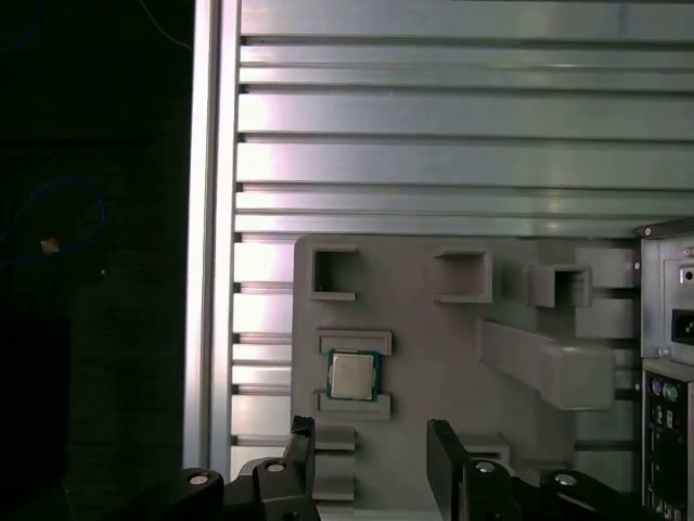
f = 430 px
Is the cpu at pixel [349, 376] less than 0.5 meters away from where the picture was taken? Yes.
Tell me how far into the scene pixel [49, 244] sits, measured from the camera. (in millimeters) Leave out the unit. 1196
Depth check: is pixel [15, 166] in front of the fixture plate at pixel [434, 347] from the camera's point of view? No.
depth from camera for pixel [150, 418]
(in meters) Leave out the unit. 1.169
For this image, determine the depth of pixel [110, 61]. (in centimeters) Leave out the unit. 120.3
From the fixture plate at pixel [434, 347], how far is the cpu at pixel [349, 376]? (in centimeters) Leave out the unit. 6.9
